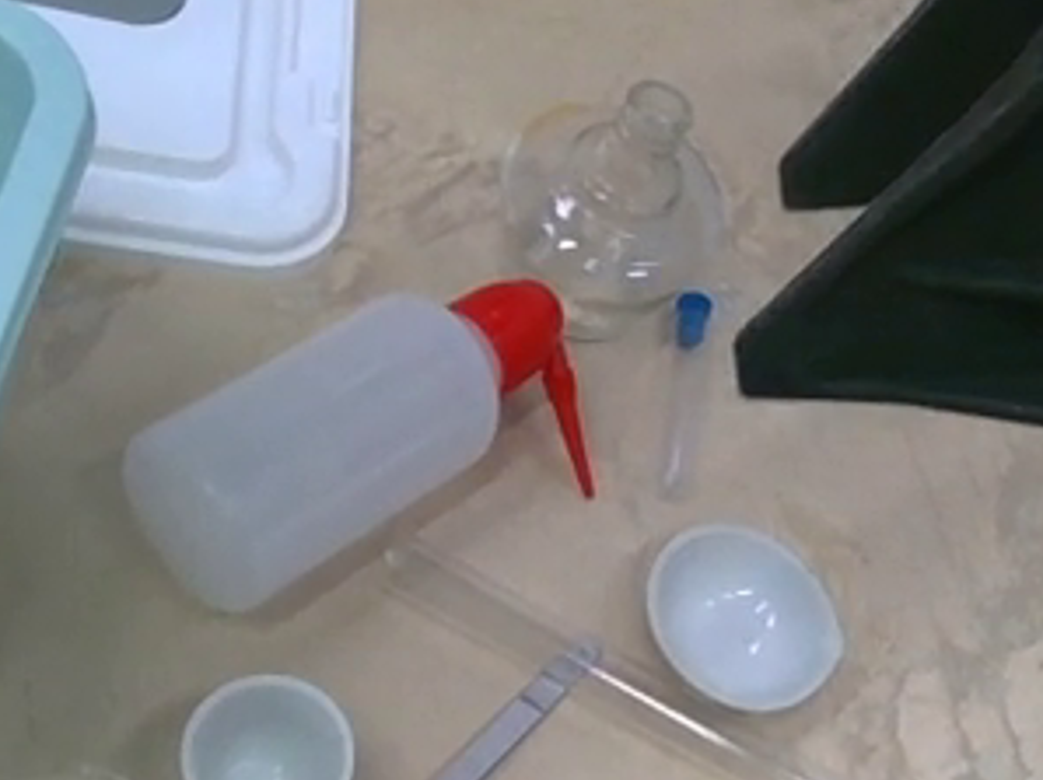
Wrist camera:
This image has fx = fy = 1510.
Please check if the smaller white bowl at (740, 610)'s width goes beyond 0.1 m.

No.

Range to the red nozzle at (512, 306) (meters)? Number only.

0.479

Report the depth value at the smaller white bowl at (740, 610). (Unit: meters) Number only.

0.486

